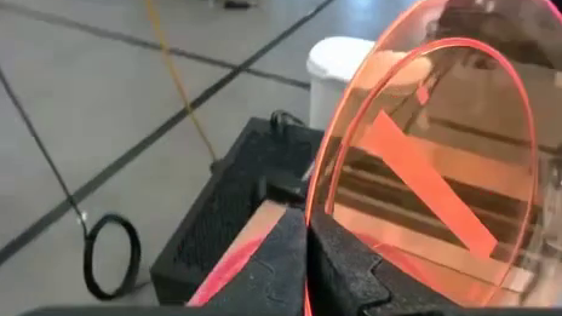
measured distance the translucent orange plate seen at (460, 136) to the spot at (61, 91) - 9.1 feet.
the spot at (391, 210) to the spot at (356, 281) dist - 0.3 feet.
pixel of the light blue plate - Not in view.
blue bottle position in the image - No blue bottle in this image.
